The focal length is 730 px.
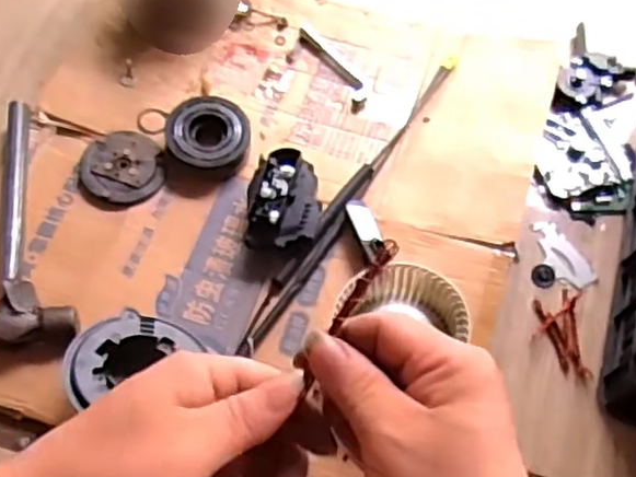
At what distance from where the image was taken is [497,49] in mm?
1024

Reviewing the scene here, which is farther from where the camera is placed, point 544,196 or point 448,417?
point 544,196

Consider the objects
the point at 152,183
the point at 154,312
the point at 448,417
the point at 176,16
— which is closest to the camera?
the point at 448,417

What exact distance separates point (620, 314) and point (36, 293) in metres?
0.679

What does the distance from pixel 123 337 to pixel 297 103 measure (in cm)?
41.4

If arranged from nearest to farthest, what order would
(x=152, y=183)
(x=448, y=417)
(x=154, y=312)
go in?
(x=448, y=417), (x=154, y=312), (x=152, y=183)

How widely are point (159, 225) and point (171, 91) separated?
213 millimetres

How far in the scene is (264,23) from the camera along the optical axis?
1.075m

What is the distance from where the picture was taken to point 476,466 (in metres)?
0.267

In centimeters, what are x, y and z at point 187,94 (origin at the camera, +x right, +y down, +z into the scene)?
(-17.6, -19.0, 100.9)

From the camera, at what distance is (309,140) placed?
3.196 ft

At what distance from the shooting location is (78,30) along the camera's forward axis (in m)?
1.048

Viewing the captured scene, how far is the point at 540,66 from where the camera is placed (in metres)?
1.000

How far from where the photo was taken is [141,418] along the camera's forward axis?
276 millimetres

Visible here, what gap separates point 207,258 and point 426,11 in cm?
49.3

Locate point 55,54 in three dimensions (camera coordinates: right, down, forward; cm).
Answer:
(-35.9, -24.7, 102.5)

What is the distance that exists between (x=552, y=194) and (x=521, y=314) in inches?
7.09

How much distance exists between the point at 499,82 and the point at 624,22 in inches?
9.83

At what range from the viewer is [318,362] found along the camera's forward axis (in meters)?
0.303

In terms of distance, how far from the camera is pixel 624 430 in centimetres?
81.4

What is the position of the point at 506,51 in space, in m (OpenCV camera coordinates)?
(0.254, -0.248, 1.020)

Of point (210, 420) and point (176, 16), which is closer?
point (210, 420)

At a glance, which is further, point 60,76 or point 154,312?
point 60,76
